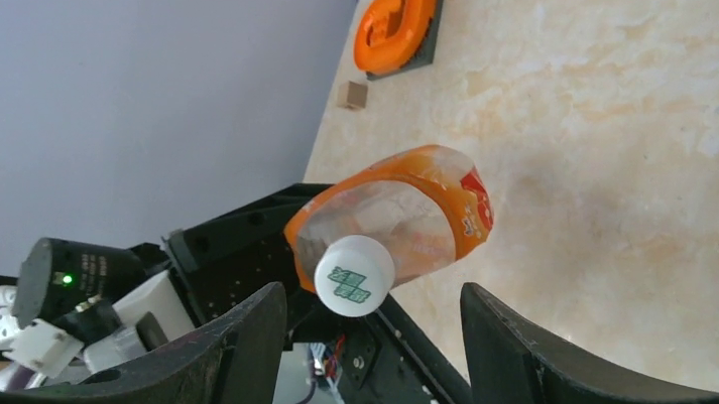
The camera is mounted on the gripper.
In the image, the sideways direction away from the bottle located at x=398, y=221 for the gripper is left.
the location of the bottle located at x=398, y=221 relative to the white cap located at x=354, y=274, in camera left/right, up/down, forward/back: 1.8 centimeters right, 2.1 centimeters up and 3.2 centimeters forward
